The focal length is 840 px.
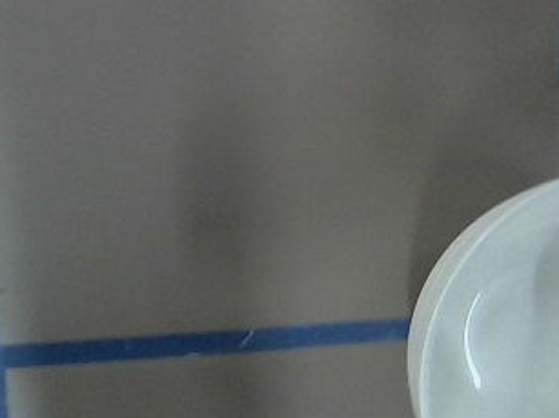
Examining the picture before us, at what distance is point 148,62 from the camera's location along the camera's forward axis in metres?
0.326

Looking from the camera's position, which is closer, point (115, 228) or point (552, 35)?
point (115, 228)

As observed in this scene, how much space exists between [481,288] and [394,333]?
0.040 meters

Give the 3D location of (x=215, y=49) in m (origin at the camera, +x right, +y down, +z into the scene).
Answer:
(-0.025, -0.062, 0.330)

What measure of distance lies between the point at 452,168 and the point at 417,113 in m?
0.027

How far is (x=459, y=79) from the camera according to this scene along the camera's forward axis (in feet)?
1.148

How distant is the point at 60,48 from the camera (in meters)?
0.319

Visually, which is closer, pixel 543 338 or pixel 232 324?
pixel 232 324

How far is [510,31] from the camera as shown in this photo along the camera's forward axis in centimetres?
35.2

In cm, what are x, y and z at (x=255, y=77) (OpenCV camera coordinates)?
(-1.0, -5.2, 33.4)

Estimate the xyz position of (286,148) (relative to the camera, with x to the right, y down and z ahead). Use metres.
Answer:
(0.003, -0.024, 0.339)

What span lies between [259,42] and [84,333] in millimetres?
134

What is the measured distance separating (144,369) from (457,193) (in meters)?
0.147

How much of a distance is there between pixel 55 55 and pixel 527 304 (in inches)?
8.52

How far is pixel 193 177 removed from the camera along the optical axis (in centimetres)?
33.3

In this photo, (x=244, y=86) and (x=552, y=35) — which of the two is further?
(x=552, y=35)

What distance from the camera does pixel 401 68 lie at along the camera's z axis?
34.5 centimetres

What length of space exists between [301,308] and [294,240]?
28 mm

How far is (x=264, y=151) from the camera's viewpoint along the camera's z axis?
13.29 inches

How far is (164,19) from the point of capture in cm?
32.5

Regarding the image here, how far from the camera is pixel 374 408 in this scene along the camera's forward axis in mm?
357
